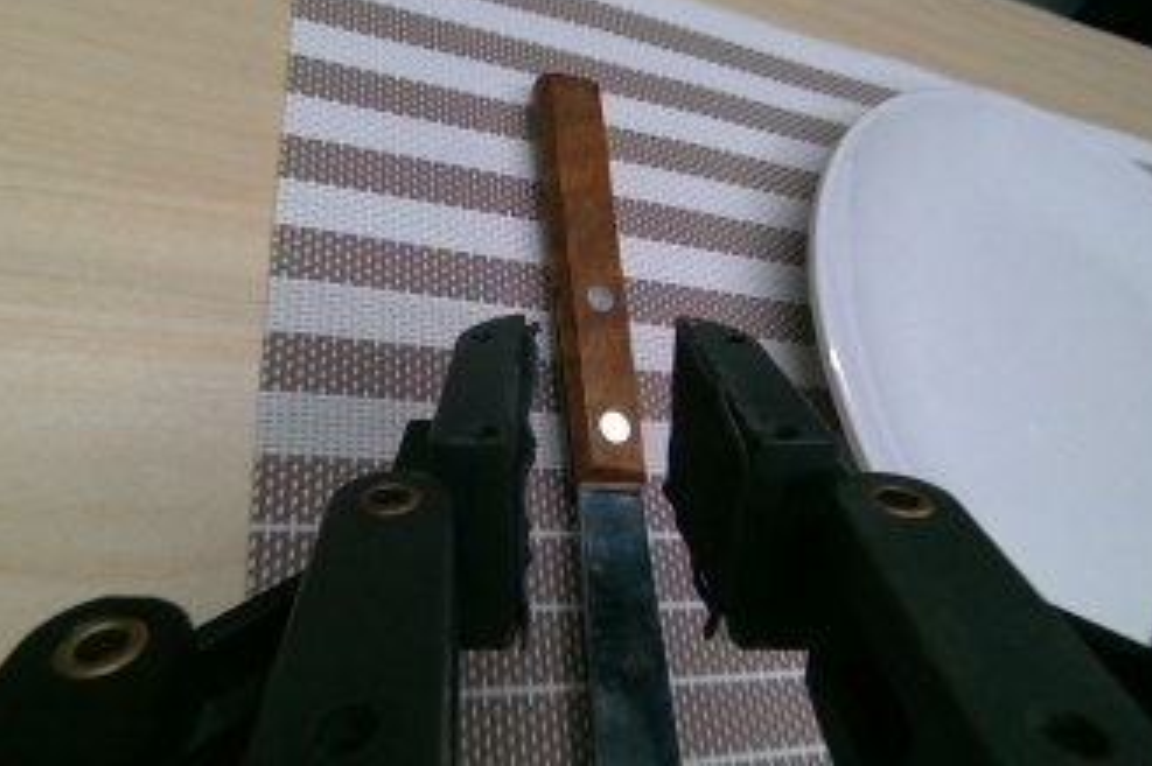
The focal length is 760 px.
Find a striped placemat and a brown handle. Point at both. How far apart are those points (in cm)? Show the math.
Striped placemat: pixel (439, 15), depth ~ 18.5 cm
Brown handle: pixel (604, 410), depth ~ 14.0 cm
Offset across the image ~ 9.9 cm
Depth offset = 18.5 - 14.0 = 4.5 cm
Distance = sqrt(offset across the image**2 + depth offset**2) = sqrt(9.9**2 + 4.5**2) = 10.9 cm
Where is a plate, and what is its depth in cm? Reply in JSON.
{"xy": [1048, 320], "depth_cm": 21.1}
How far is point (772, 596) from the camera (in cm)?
7.9
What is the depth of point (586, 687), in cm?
12.5
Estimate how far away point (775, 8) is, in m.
0.243
